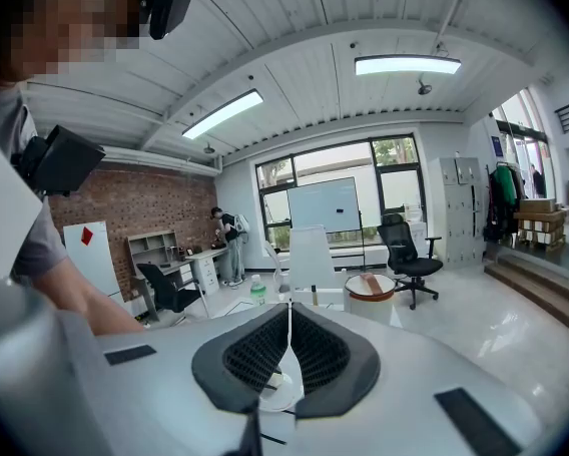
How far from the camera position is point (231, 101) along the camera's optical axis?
1341mm

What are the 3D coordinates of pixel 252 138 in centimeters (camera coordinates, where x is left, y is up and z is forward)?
(67.3, 188.9, 290.1)

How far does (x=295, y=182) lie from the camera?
332.7 centimetres

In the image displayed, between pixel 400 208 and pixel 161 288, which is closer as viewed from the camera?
pixel 161 288

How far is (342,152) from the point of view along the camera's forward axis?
2.901 metres

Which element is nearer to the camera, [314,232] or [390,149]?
[314,232]

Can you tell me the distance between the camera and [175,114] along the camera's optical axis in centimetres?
140.6

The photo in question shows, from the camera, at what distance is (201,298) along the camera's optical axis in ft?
5.669

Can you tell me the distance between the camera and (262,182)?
3.615 metres

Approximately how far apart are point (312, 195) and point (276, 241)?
1584 millimetres

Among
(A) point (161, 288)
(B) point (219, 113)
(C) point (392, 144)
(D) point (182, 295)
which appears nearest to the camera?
(A) point (161, 288)

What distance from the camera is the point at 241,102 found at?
4.499 ft

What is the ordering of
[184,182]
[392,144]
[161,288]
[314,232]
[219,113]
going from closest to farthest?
[314,232] < [161,288] < [219,113] < [392,144] < [184,182]

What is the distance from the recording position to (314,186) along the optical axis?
2560 mm

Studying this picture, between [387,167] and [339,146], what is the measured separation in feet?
3.578

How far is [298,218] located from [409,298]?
7.033 feet

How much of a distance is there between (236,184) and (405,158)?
12.606 feet

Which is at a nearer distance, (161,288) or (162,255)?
(161,288)

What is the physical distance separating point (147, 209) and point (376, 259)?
4.360 metres

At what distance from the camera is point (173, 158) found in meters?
2.282

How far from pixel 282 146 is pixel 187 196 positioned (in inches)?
93.00

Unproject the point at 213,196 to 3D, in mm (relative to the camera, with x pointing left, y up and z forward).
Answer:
(1849, 816, 3713)

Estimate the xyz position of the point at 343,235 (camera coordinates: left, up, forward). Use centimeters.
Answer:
(-127.0, -15.1, 313.1)
